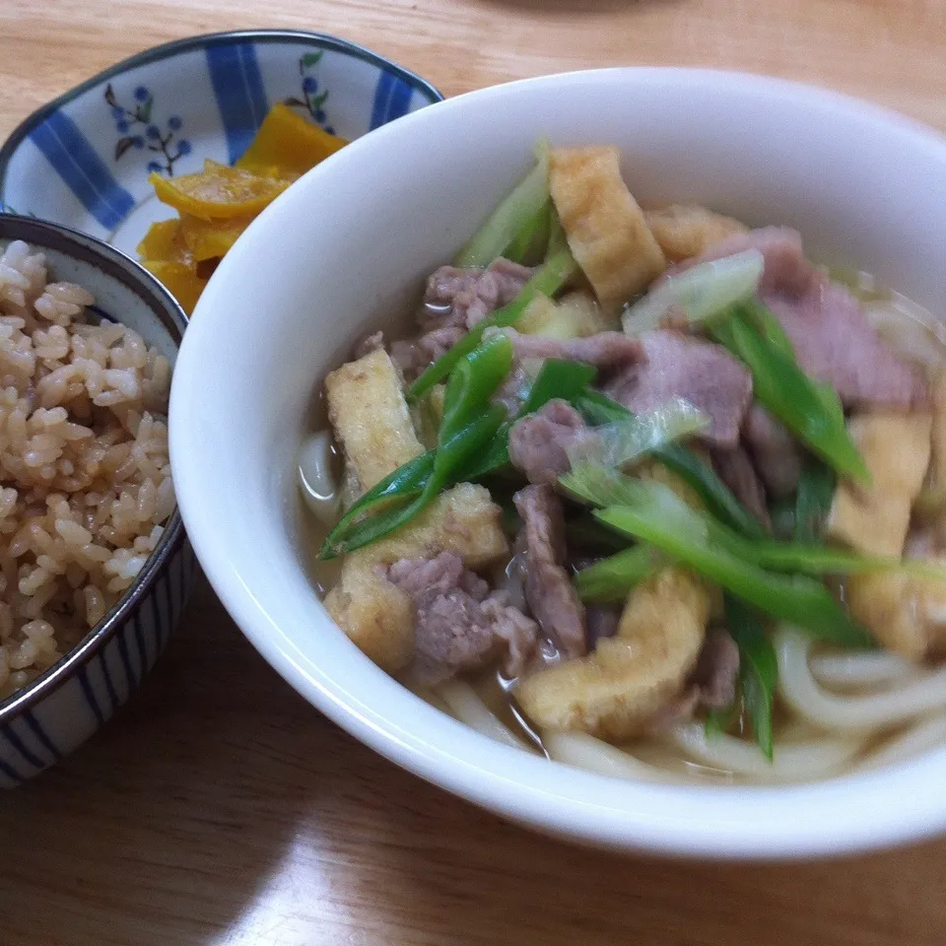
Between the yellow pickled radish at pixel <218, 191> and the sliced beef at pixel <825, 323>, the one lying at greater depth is the yellow pickled radish.
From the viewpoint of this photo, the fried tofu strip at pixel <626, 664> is 0.25 meters away.
